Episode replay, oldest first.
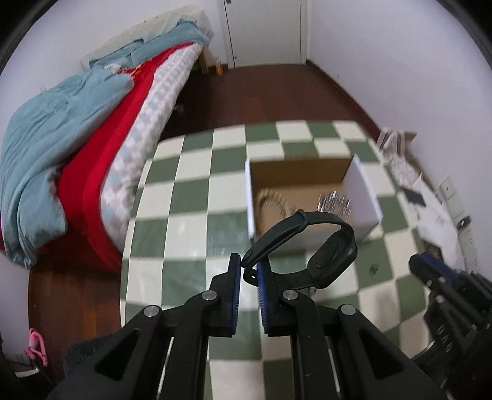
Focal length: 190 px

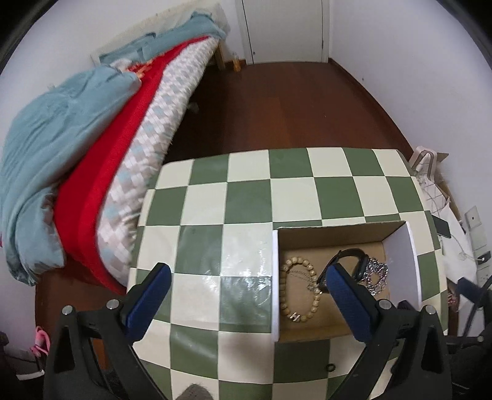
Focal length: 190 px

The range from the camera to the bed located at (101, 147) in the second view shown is 15.4 inches.
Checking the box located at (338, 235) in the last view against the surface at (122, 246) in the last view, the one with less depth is the box located at (338, 235) in the last view.
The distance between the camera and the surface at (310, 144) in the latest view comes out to 36.6 inches.
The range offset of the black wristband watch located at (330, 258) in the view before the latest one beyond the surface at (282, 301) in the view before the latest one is 1.4 inches.
